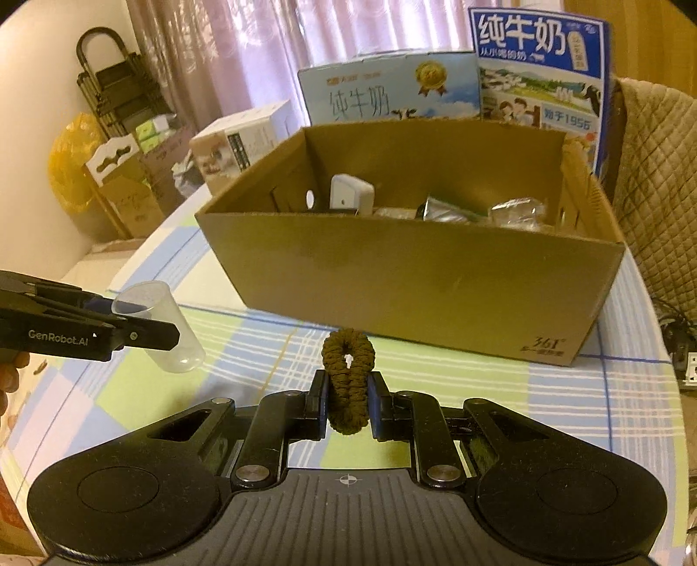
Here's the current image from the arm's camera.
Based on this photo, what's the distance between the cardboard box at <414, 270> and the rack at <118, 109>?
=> 194.9 cm
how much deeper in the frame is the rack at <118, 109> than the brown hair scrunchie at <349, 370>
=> 108.3 cm
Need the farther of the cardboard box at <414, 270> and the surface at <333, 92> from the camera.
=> the surface at <333, 92>
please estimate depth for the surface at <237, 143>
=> 51.7 cm
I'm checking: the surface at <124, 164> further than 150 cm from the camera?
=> no
